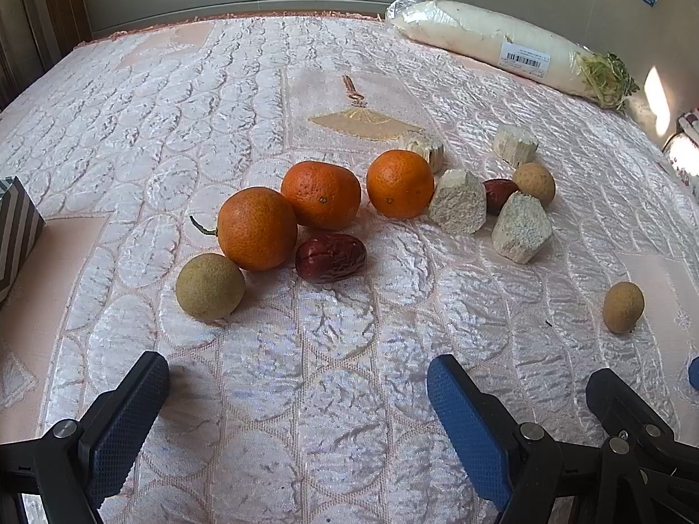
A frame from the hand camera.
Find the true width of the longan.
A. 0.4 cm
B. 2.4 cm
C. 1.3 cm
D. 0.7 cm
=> B
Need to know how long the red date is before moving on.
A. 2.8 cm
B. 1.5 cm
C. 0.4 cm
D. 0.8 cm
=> A
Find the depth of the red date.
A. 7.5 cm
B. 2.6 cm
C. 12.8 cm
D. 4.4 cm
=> C
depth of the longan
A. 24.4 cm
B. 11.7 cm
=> B
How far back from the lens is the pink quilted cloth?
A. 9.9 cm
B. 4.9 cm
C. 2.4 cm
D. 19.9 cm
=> A
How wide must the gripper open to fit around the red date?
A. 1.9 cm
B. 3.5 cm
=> A
